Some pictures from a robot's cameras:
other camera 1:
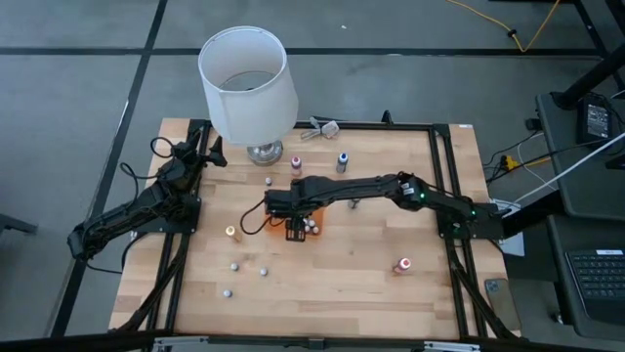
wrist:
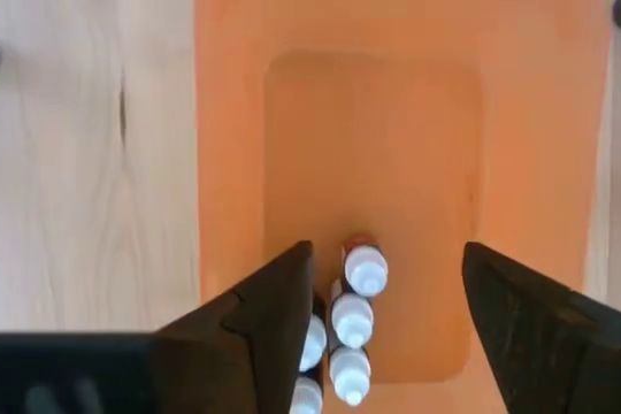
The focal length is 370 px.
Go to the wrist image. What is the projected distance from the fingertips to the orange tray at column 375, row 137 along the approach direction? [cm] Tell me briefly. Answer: About 8.5 cm, forward only.
